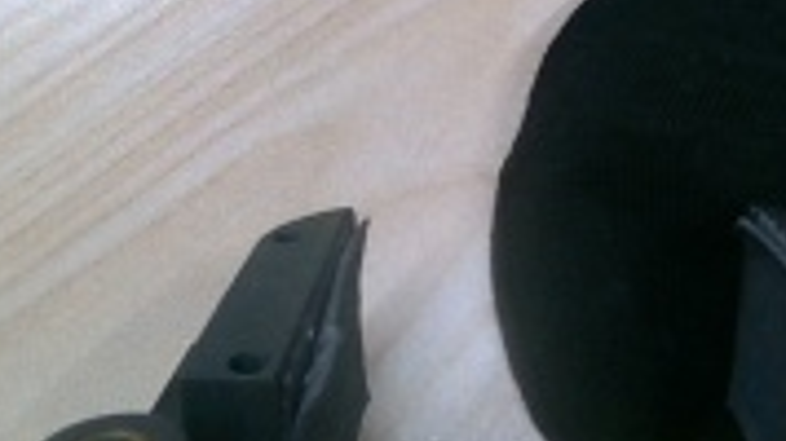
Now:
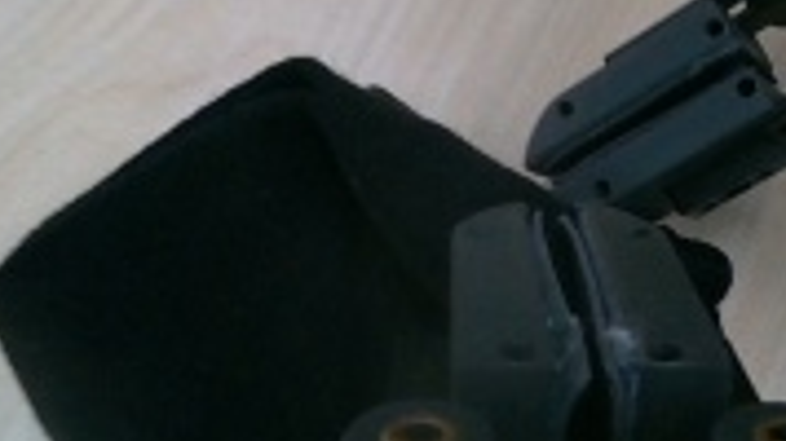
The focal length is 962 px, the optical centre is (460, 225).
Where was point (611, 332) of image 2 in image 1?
on the gripper
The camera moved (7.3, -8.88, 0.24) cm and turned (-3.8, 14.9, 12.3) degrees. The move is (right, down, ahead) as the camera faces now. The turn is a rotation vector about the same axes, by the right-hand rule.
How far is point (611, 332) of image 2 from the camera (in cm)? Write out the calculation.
In image 1: it moves with the camera, so can't triangulate
Depth ≈ 8.4 cm
